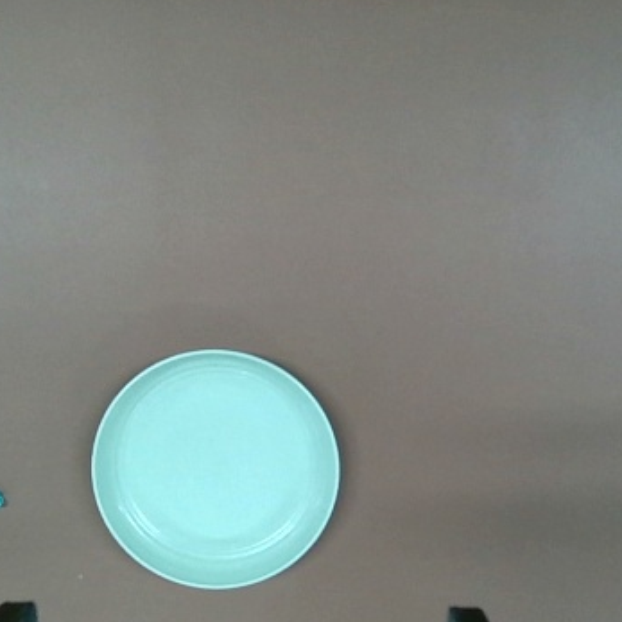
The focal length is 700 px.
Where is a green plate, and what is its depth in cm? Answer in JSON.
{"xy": [214, 470], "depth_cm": 57.5}
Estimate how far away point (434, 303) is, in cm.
56.2
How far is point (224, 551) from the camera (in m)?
0.581
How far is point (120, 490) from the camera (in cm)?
57.0
